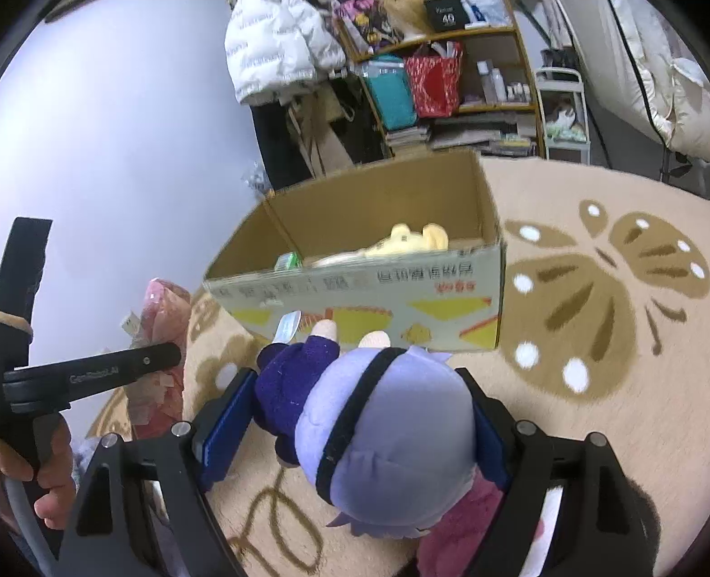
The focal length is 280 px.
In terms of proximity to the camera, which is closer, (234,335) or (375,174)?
(375,174)

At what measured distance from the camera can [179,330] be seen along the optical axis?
187 mm

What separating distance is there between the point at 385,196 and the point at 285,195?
116 millimetres

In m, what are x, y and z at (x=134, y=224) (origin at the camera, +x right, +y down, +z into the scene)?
(-0.923, -0.279, 0.879)

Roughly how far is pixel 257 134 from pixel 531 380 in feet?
4.26

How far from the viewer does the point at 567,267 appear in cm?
22.3

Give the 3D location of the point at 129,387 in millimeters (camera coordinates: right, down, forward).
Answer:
(-160, 69, 140)

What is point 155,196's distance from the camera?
927 millimetres

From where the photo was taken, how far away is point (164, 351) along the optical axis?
16.5cm

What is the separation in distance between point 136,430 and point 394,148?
1.25m

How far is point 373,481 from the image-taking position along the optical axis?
6.5 centimetres

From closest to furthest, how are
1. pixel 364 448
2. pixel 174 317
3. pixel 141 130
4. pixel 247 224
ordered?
1. pixel 364 448
2. pixel 174 317
3. pixel 247 224
4. pixel 141 130

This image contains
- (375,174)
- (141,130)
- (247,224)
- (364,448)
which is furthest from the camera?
(141,130)

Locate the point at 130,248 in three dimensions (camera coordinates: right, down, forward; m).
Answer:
(-0.941, -0.176, 0.881)

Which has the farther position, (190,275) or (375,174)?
(190,275)

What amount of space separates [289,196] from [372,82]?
92.3 centimetres

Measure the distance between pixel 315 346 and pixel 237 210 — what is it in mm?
1327

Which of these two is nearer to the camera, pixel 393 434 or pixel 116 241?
pixel 393 434

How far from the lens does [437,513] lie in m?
0.07

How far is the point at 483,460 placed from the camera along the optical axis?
0.07 meters

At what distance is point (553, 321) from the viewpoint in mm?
195

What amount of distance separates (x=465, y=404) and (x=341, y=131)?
129.1cm

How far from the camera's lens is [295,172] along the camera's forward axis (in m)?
1.16
